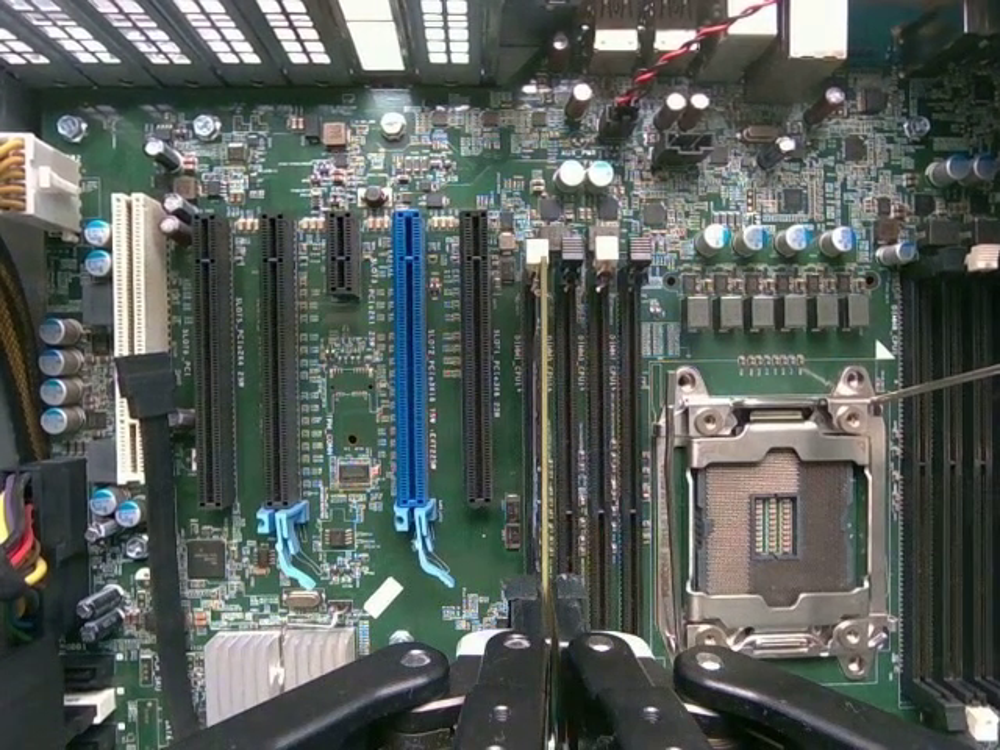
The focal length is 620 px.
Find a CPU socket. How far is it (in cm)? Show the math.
Pixel: (778, 535)
Opposite edges: (659, 525), (884, 521)
Size in pixels = √((884 − 659)² + (525 − 521)²) = 225 px
Physical size ≈ 7.5 cm
Distance from the camera = focal length × physical size ÷ size in pixels = 620 × 7.5 ÷ 225 = 20.7 cm
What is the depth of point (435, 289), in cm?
19.8
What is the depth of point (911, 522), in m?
0.20
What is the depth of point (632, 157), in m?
0.20
